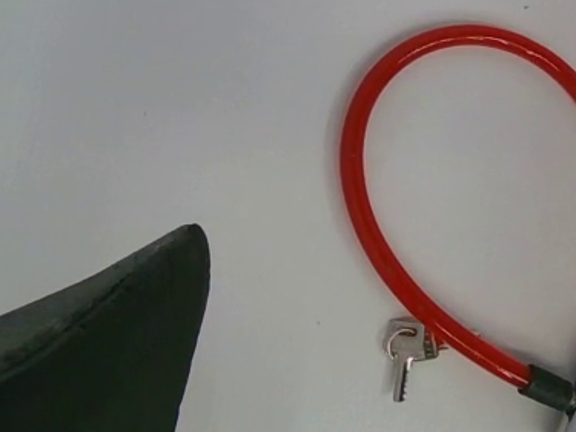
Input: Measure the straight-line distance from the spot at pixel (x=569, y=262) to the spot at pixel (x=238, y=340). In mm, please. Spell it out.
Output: One hundred eighty-seven millimetres
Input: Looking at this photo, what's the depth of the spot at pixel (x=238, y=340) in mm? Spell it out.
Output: Three hundred forty-eight millimetres
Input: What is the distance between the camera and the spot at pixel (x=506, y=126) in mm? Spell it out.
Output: Three hundred seventy millimetres
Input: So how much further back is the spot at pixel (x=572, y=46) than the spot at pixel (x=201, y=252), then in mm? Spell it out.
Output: Two hundred twenty-six millimetres
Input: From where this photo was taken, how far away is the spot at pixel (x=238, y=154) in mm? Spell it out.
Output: Three hundred sixty millimetres
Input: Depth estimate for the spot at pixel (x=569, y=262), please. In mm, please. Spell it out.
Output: Three hundred sixty-one millimetres
